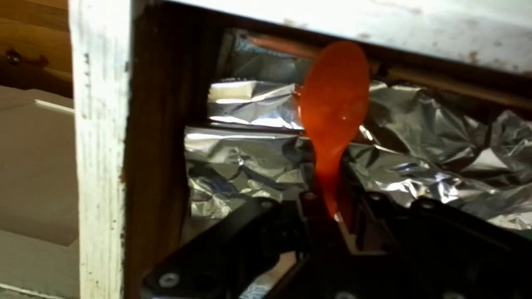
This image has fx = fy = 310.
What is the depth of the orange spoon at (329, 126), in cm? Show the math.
Real span ≈ 2.8 cm
Endpoints: (300, 117), (356, 134)
Span in the image = √((356 − 300)² + (134 − 117)²) = 59 px
Distance from the camera = focal length × real span / span in the image = 310 × 2.8 / 59 = 14.7 cm
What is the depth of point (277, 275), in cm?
21.9
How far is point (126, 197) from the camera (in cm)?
12.3
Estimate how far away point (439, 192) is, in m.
0.162
